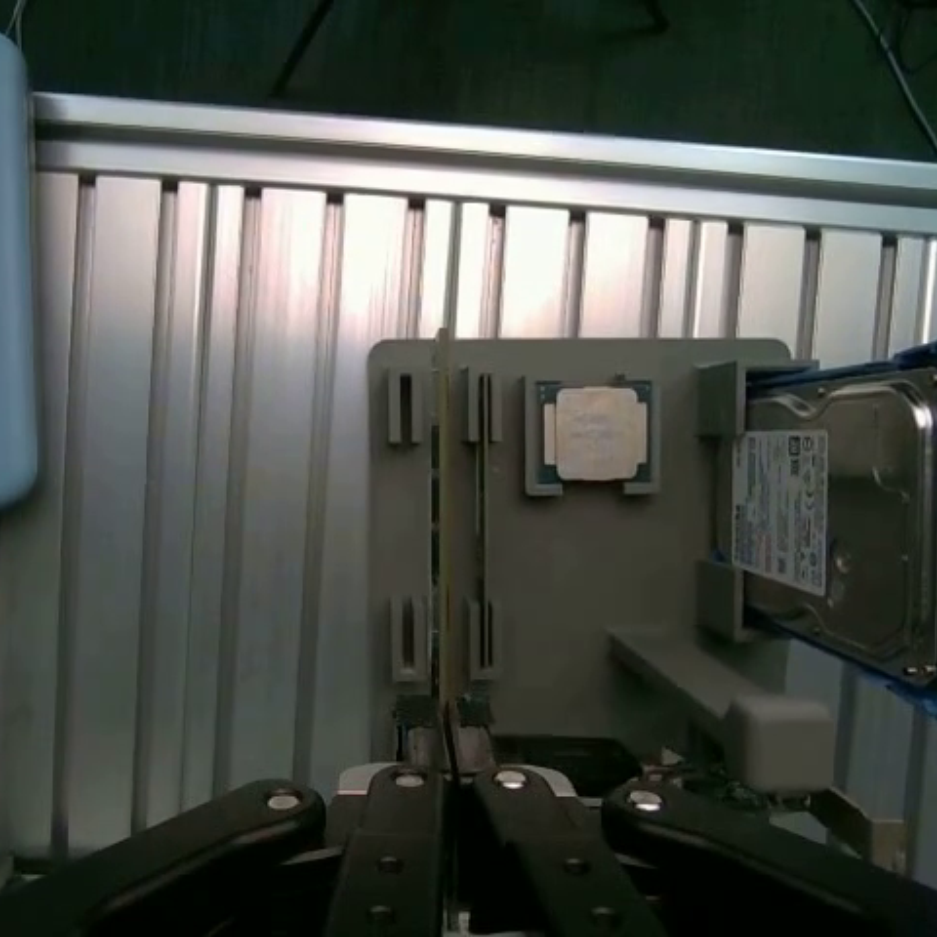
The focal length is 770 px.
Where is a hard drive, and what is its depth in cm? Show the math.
Position in the image: (857, 531)
Edge pixels: (864, 369), (864, 666)
Size in the image = 666 - 369 = 297 px
Physical size ≈ 10.3 cm
Distance = focal length * physical size / size in the image = 770 * 10.3 / 297 = 26.7 cm
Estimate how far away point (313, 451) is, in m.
0.377
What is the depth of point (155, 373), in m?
0.374
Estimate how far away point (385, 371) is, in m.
0.371
